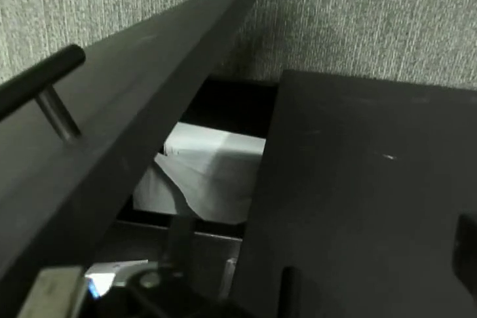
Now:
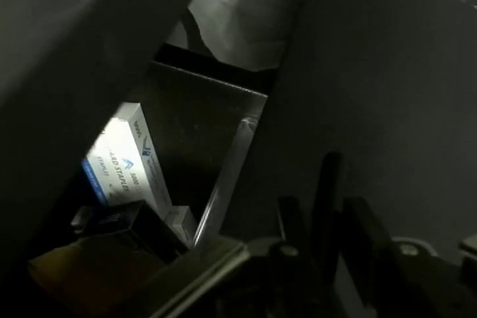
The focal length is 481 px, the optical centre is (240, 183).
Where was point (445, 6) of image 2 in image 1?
[363, 158]
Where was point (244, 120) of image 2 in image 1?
[229, 261]
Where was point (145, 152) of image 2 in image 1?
hidden
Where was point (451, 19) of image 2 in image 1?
[369, 166]
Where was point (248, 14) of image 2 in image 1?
[222, 180]
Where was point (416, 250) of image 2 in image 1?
on the gripper
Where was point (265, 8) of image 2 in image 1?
[235, 173]
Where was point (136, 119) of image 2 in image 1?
hidden
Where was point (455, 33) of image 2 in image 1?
[372, 176]
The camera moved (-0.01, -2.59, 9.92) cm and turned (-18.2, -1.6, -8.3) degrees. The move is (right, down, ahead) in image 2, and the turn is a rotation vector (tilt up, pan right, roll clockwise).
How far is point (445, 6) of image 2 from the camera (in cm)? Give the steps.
Same point in image 1: (363, 158)
Lens distortion: small
Corrected for the turn = (363, 158) rotated by (18.2, 1.6, 8.3) degrees = (400, 18)
Shift in x = 400 - 445 = -45 px
Pixels from centre = 400 - 240 = 160 px
Depth = (focal length * move right - pixels from centre * move ahead) / shift = (481 * (-0.01) - 160 * 9.92) / (-45) = (-4.81 - 1587.2) / (-45) = -1592.01 / (-45) = 35.4 cm
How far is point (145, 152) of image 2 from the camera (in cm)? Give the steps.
Same point in image 1: hidden, so can't triangulate
Depth by eye: about 37.4 cm
